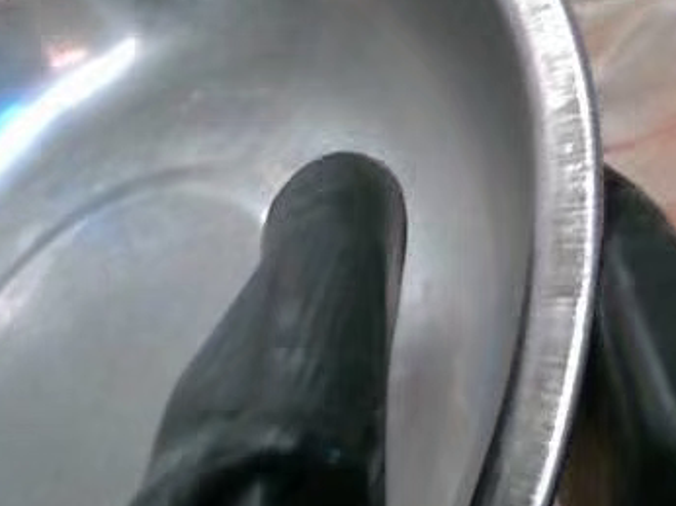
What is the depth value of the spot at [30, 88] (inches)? 7.9
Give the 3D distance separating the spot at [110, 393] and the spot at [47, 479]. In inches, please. 0.7
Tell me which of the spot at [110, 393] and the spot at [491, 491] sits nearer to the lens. spot at [491, 491]
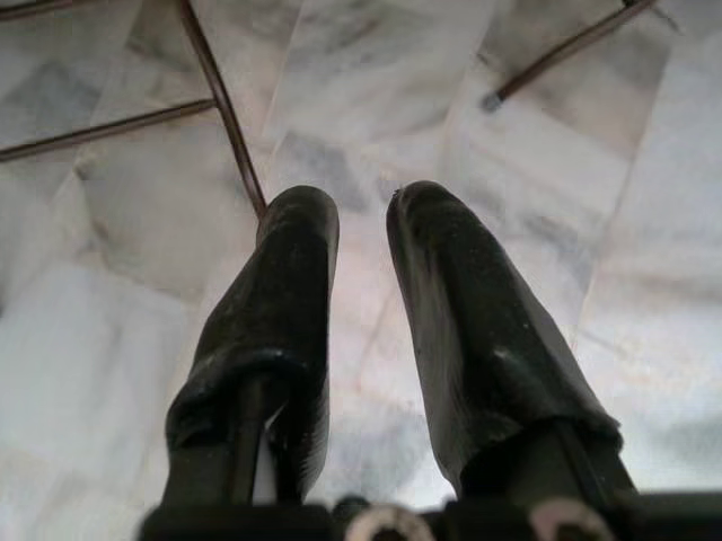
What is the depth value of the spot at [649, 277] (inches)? 27.9
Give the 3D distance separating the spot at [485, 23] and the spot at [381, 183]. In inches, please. 15.1
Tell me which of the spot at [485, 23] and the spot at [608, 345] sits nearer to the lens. spot at [608, 345]
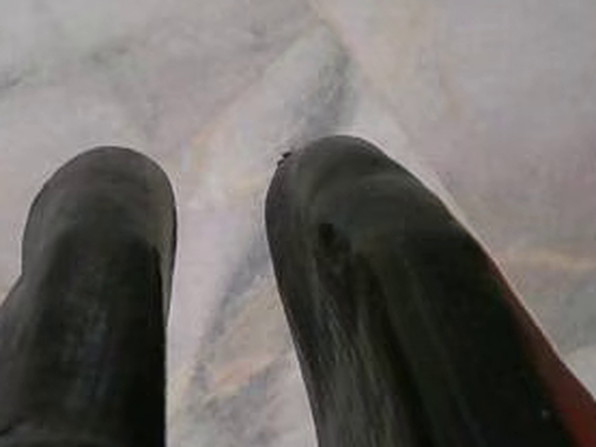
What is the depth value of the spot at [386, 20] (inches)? 29.0
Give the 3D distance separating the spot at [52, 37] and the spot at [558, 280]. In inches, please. 18.1
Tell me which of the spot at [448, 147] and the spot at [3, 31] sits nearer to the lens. spot at [3, 31]
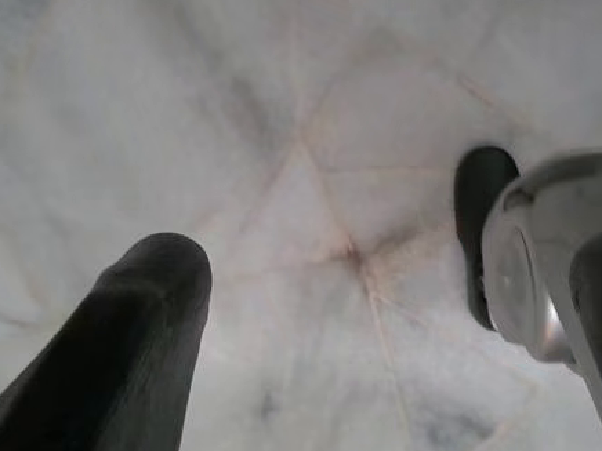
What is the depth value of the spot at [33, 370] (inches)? 2.7
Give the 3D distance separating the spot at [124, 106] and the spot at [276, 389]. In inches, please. 13.7
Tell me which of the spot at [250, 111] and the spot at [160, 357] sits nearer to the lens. spot at [160, 357]
